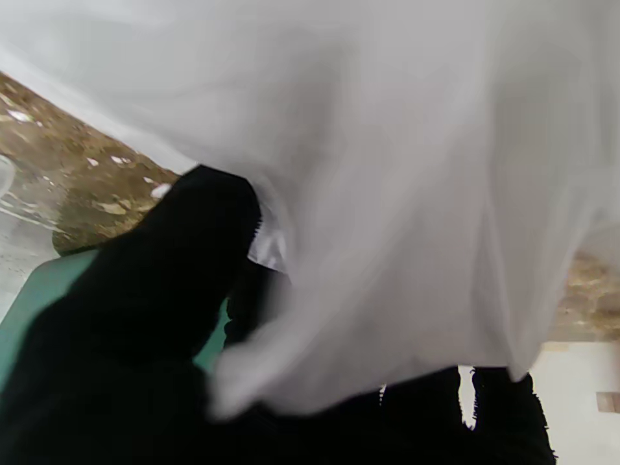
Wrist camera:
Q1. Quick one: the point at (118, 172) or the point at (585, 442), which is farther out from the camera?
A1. The point at (585, 442).

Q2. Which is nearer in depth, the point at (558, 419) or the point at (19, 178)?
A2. The point at (19, 178).

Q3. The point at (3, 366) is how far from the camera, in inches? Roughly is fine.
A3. About 8 inches.

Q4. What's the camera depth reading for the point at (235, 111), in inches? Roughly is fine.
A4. About 4 inches.

